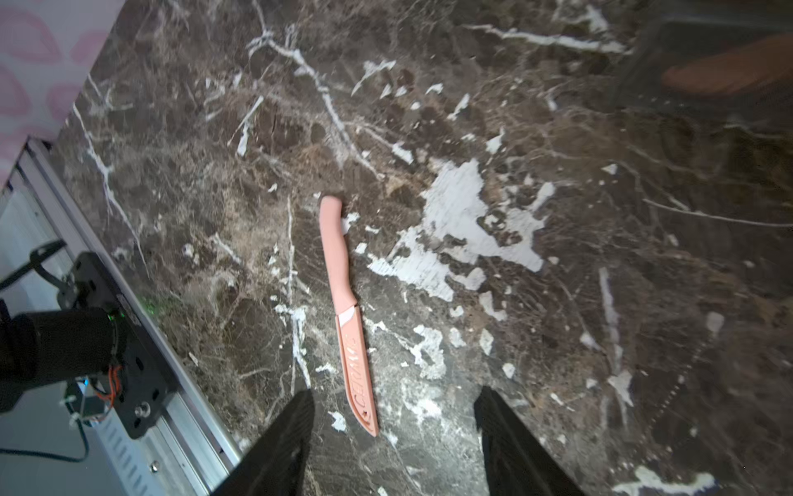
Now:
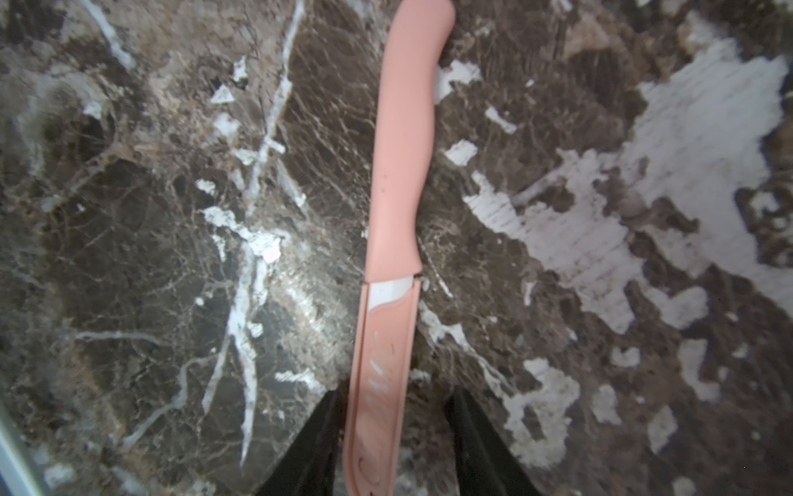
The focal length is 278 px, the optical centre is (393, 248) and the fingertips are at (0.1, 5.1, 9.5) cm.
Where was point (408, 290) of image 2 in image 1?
[353, 312]
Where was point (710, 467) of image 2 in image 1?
[517, 353]
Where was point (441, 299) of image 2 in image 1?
[371, 312]
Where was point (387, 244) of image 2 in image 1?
[339, 296]
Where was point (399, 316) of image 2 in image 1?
[353, 325]
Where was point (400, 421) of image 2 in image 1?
[368, 373]
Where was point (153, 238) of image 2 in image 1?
[259, 325]
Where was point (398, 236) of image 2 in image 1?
[342, 291]
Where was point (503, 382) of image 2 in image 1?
[407, 342]
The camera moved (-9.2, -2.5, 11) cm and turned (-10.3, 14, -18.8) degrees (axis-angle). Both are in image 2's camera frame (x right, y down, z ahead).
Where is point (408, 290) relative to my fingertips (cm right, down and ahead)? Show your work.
In image 1: (353, 312)
Lens distortion: small
Corrected for the turn = (353, 312) rotated by (10.3, -14, 18.8) degrees = (271, 236)
Shift in x = 271 - 408 = -137 px
Pixels from centre = 271 - 393 = -122 px
Depth = (focal length × move right - pixels from centre × move ahead) / shift = (278 × (-9.2) - (-122) × 11) / (-137) = (-2557.6 - (-1342)) / (-137) = -1215.6 / (-137) = 8.9 cm
Right of the camera = (x - centre x) × depth / focal length = (408 - 393) × 8.9 / 278 = 0.5 cm
Down from the camera = (y - centre y) × depth / focal length = (290 - 248) × 8.9 / 278 = 1.3 cm
Offset = (right, down, depth) - fingertips = (0.5, 1.3, 8.9) - (0.1, 5.1, 9.5) = (0.4, -3.8, -0.6) cm
Between the fingers? no
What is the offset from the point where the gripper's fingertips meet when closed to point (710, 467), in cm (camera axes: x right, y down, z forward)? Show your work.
In image 1: (517, 353)
Lens distortion: small
Corrected for the turn = (517, 353) rotated by (10.3, -14, 18.8) degrees = (411, 315)
Shift in x = 411 - 710 = -299 px
Pixels from centre = 411 - 393 = 18 px
Depth = (focal length × move right - pixels from centre × move ahead) / shift = (278 × (-9.2) - 18 × 11) / (-299) = (-2557.6 - 198) / (-299) = -2755.6 / (-299) = 9.2 cm
Right of the camera ≈ 10.6 cm
Down from the camera ≈ 6.8 cm
Offset = (right, down, depth) - fingertips = (10.6, 6.8, 9.2) - (0.1, 5.1, 9.5) = (10.5, 1.7, -0.3) cm
Between the fingers? no
